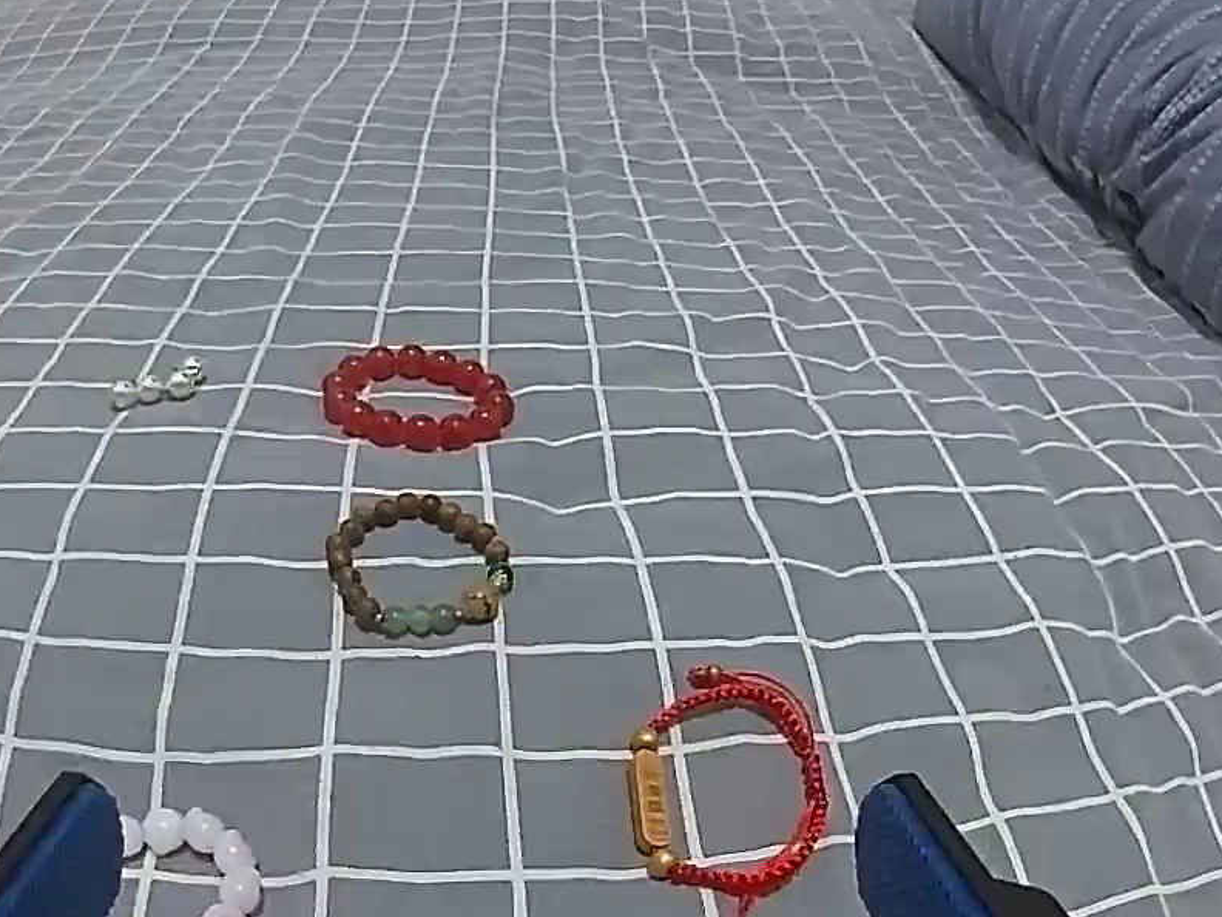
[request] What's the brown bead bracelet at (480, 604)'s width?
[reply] Somewhere near 5.9 cm.
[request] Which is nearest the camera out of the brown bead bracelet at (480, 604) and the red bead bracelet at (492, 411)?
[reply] Should be the brown bead bracelet.
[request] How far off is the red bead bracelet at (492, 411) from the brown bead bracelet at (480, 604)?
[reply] Straight line: 11.3 cm.
